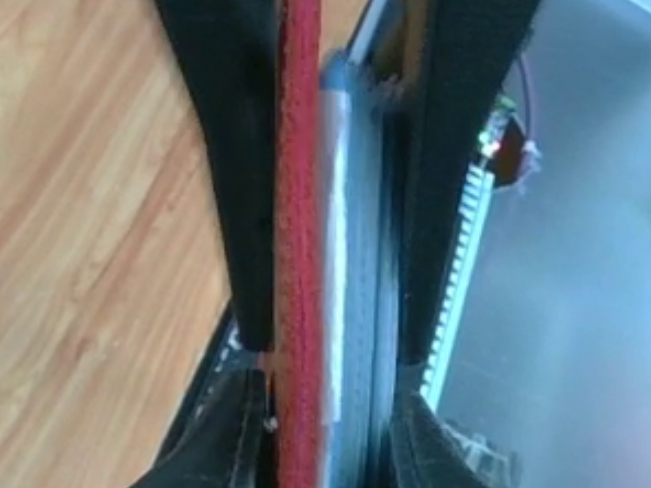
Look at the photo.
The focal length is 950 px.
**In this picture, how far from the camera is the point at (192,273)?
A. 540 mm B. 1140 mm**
A

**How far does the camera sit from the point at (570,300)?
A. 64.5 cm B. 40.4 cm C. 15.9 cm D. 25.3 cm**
A

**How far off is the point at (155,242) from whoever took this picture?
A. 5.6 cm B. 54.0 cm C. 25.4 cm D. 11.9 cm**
B

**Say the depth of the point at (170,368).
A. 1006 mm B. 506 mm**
B

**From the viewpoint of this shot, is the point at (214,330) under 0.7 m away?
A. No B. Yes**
B

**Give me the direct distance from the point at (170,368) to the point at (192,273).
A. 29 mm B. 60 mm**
B

